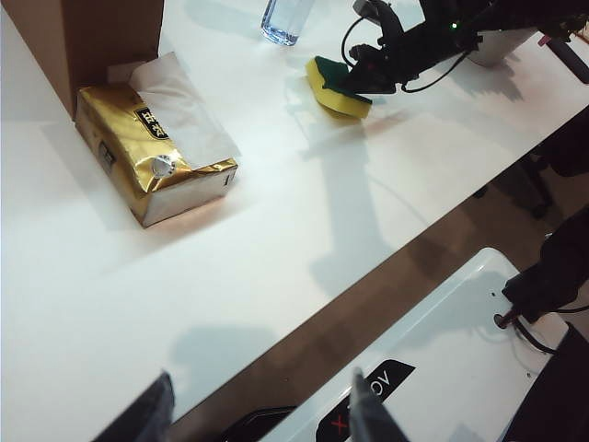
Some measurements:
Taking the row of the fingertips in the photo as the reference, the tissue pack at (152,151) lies above it.
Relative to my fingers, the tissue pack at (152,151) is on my left.
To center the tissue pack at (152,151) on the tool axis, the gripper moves 132 millimeters left and 51 millimeters down.
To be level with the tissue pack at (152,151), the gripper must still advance 304 millimeters.
